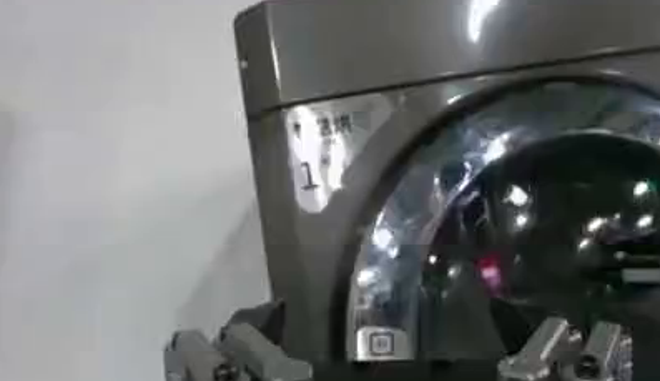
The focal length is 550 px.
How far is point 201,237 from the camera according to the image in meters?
1.42

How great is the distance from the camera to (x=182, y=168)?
1456 millimetres

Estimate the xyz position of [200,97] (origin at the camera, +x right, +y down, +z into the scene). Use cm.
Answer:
(-34.3, -24.9, 149.3)

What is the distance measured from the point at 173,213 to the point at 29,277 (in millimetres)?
375

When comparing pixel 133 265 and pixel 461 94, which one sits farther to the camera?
pixel 133 265

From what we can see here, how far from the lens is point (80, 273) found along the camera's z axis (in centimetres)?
140.2

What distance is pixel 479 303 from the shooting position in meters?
0.64

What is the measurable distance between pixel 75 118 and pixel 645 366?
1.40m

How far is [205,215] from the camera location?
143.4 cm

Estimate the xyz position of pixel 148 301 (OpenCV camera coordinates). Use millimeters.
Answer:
(-444, 274, 1391)

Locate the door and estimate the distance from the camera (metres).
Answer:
(409, 232), 0.626 metres

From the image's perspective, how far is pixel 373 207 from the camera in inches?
24.86

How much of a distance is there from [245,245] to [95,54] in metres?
0.66

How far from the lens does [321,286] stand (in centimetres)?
62.0

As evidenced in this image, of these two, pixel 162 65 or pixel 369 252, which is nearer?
pixel 369 252

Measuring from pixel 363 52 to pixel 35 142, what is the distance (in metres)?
1.13

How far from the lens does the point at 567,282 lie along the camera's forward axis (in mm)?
665
